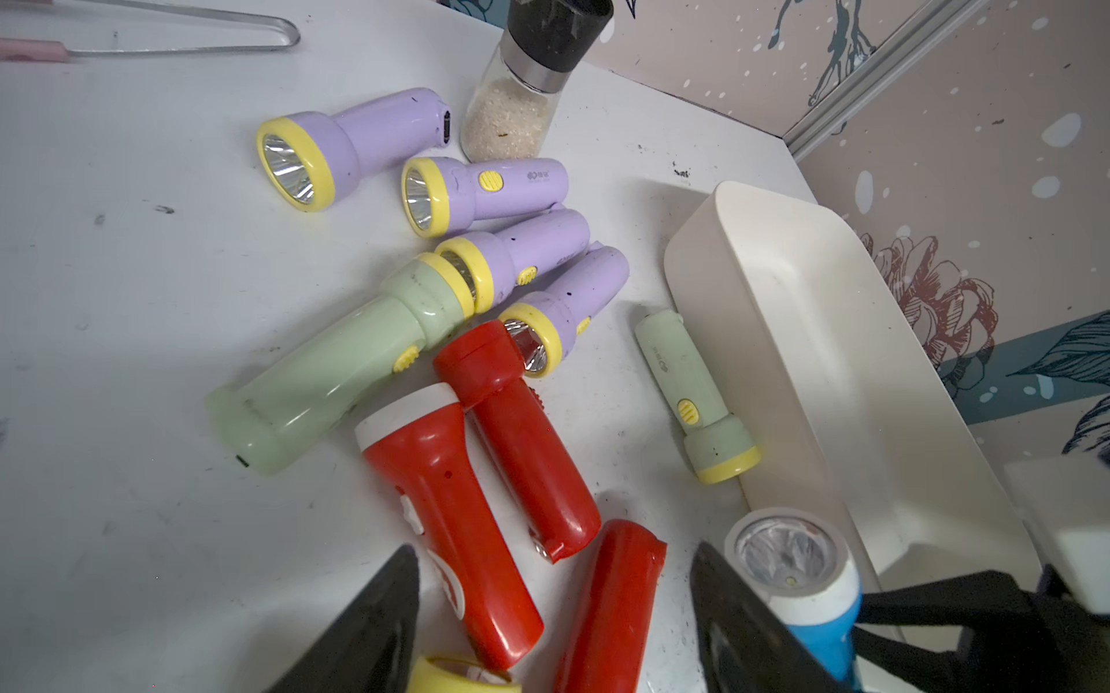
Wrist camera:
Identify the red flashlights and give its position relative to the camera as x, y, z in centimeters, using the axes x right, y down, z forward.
[-1.6, 5.1, 20.2]
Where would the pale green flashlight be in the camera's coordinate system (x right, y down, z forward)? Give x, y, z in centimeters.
[10.0, 3.5, 27.9]
